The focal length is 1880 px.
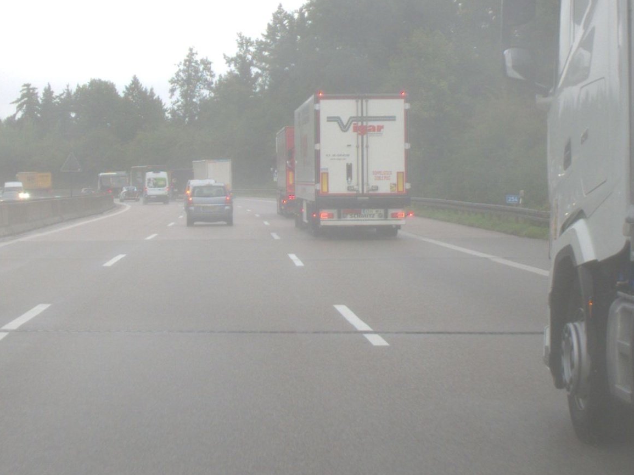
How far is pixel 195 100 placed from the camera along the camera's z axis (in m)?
50.3

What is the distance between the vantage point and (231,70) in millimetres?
50333

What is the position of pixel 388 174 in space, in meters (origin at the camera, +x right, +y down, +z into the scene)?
(1.91, -1.69, 50.47)

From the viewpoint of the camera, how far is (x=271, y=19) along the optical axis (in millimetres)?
49966

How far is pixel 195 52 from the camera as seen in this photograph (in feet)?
164

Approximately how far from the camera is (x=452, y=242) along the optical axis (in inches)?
1988

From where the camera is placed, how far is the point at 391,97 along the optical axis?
165 feet

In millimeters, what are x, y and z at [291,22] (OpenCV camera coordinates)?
(-679, -5720, 50227)

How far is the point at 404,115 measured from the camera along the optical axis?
5044 cm

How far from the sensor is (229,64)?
5033 centimetres

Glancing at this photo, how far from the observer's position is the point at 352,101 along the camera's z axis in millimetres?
50365

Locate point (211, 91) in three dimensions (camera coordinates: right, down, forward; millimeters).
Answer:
(-2830, -3872, 50132)
